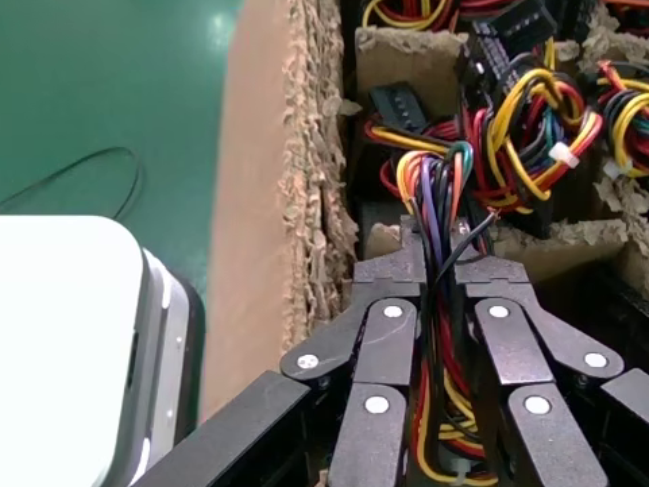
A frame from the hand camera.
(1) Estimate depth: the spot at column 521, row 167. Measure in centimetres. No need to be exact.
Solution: 17 centimetres
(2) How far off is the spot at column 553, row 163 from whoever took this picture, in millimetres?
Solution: 174 millimetres
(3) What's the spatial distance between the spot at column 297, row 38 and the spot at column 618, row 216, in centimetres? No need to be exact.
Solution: 12 centimetres
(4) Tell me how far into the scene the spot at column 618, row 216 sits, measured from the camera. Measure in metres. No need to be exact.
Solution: 0.19 metres
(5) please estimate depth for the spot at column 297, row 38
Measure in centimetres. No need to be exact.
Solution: 18 centimetres
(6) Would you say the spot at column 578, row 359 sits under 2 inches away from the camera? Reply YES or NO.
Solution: NO
